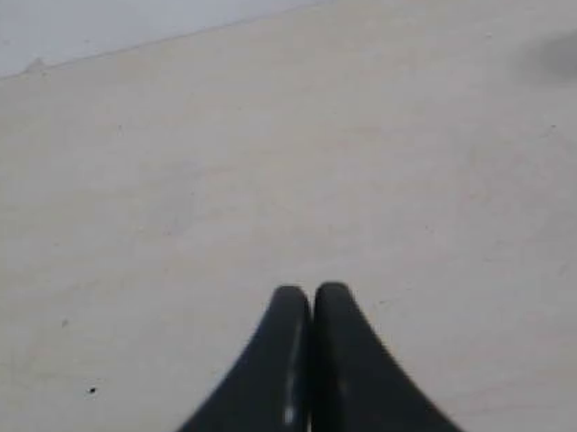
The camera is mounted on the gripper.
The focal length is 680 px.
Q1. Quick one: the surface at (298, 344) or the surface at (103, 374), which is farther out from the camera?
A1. the surface at (103, 374)

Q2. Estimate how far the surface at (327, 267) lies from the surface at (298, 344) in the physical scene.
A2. approximately 11.0 inches

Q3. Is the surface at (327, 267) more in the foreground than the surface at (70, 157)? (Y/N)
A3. Y

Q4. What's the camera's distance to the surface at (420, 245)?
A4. approximately 14.6 inches

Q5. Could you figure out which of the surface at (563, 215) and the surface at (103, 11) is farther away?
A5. the surface at (103, 11)

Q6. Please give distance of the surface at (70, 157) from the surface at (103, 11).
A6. approximately 7.3 inches

